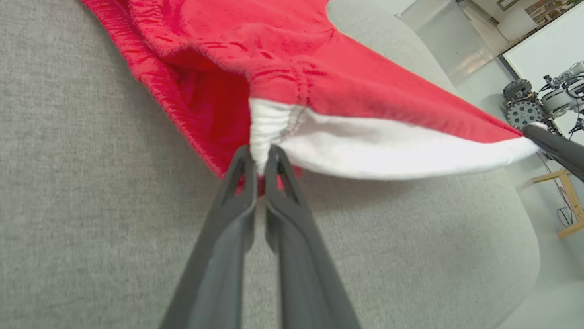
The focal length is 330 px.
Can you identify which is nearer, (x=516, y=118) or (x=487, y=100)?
(x=516, y=118)

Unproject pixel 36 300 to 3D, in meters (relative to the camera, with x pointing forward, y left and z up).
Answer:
(0.106, 0.090, -0.049)

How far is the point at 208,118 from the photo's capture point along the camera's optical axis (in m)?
0.157

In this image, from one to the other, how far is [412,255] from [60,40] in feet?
0.903

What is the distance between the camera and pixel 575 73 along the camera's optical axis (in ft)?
8.055

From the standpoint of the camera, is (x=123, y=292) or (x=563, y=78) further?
(x=563, y=78)

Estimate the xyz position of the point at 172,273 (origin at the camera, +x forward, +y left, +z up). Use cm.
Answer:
(14.1, 5.3, -4.8)

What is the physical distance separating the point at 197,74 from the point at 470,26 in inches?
180.81

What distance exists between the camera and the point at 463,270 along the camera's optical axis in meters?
0.321

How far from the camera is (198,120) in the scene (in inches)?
6.25

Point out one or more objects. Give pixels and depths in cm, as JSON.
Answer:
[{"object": "garment", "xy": [224, 9], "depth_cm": 21.1}]

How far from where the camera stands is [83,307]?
0.115m

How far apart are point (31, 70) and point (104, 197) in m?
0.067

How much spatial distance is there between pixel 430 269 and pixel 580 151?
14.2 centimetres

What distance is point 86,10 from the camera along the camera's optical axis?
6.17 inches

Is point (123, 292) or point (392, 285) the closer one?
point (123, 292)

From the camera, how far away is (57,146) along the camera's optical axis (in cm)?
12.4

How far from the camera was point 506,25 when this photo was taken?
440.6 cm
